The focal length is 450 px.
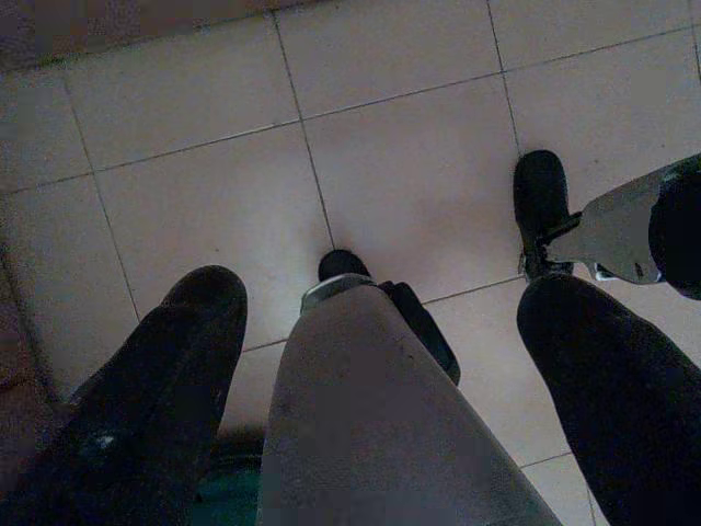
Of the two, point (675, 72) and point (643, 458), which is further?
point (675, 72)

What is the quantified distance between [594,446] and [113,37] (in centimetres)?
62.1

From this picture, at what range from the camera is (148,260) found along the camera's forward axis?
608 millimetres

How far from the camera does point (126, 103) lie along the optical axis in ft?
1.907

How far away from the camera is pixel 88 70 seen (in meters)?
0.571

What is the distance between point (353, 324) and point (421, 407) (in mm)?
64

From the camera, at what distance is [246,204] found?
0.607 m

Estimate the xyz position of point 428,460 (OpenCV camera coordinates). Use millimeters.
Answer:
(18, 49, 106)

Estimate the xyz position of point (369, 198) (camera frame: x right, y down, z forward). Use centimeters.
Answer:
(2.4, -8.3, 61.4)

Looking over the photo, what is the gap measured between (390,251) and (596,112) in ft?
1.147

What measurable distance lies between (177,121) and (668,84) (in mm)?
682

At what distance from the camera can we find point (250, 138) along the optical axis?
59.6 cm

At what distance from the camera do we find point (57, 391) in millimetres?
620

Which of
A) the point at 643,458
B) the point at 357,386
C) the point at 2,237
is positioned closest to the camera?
the point at 643,458

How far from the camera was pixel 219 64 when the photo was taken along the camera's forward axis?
58.1 cm

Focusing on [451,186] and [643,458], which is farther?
[451,186]

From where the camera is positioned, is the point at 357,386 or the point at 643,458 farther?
the point at 357,386

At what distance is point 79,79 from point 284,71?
264mm

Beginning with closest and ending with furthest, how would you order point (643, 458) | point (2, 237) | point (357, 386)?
point (643, 458)
point (357, 386)
point (2, 237)

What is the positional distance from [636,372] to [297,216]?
0.564 m

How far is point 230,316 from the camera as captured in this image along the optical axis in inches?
3.59

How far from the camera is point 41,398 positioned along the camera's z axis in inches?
22.48

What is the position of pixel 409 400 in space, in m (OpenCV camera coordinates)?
(0.016, 0.040, 0.126)
